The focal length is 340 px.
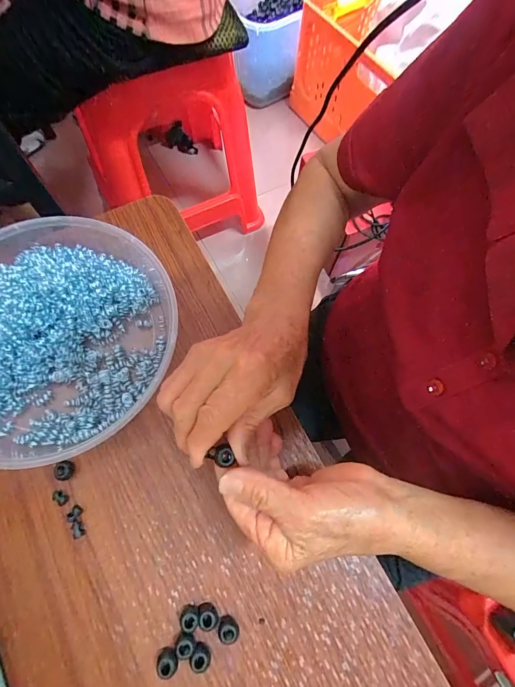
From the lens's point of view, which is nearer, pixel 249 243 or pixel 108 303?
pixel 108 303

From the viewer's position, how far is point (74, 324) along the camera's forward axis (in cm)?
32.1

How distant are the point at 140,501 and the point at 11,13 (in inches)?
26.02

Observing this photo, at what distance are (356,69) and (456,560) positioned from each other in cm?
139.5

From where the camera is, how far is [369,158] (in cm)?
29.0

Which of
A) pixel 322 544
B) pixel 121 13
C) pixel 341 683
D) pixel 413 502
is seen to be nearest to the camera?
pixel 322 544

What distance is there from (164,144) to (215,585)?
1328 mm

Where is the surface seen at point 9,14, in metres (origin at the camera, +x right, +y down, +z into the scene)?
(-0.343, -0.455, 0.475)

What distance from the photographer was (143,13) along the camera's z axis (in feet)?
1.574

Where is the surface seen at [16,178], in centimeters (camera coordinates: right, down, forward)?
(-31.4, -21.5, 44.8)

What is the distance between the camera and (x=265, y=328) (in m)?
0.244

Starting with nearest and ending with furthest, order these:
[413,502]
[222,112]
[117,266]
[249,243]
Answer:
[413,502]
[117,266]
[222,112]
[249,243]

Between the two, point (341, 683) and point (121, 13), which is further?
point (121, 13)

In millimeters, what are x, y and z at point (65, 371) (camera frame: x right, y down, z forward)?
(-177, 26, 316)

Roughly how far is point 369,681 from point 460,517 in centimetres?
14.8

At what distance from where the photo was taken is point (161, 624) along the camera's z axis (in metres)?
0.267

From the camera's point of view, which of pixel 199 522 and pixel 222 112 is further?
pixel 222 112

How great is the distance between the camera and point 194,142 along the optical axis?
49.51 inches

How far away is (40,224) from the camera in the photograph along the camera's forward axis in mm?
333

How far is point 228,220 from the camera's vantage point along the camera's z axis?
3.333 feet

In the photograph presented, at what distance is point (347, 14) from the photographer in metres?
1.298

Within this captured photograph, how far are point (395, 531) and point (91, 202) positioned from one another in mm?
1498

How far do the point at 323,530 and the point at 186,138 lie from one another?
136.1cm
